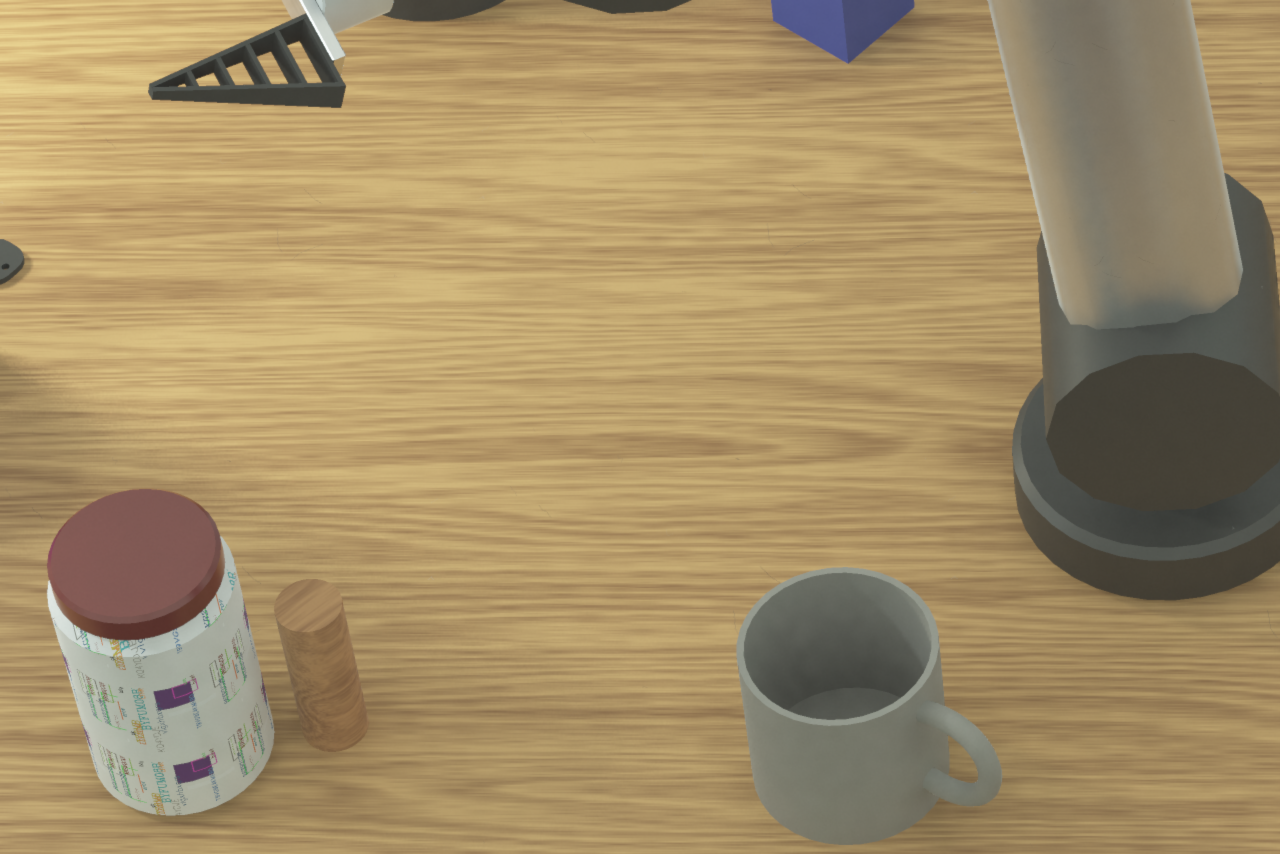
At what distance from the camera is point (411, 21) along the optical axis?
2611 millimetres

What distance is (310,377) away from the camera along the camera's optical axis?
2.46 metres

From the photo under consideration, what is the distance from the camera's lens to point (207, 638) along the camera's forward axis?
2224mm

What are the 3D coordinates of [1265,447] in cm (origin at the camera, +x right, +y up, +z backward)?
(26.4, -0.9, -226.3)

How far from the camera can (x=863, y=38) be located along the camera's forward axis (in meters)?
2.56

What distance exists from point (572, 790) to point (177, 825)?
17.0 cm

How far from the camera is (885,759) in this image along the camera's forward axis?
7.279ft

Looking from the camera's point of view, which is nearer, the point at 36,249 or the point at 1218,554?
the point at 1218,554

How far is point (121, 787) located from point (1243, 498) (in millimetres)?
498

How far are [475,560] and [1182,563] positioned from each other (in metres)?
0.32

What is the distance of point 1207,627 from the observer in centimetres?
231.5

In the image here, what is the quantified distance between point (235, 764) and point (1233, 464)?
443 millimetres

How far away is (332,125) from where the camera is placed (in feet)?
8.43

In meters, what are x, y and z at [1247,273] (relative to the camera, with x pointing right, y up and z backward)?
(0.257, 0.065, -2.267)

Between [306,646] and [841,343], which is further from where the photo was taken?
[841,343]

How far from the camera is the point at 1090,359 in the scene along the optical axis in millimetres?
2234
